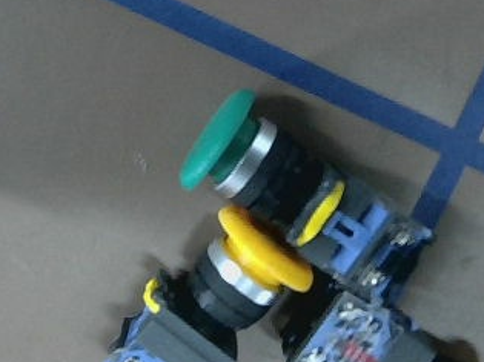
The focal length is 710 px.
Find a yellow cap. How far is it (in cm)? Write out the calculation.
Position in the image: (265, 258)
Opposite edges: (220, 220), (301, 290)
Size in pixels = √((301 − 220)² + (290 − 220)²) = 107 px
Real size ≈ 3.4 cm
Depth = focal length × real size / size in pixels = 710 × 3.4 / 107 = 22.6 cm
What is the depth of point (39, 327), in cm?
25.9
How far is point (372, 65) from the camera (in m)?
0.25
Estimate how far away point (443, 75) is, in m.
0.25
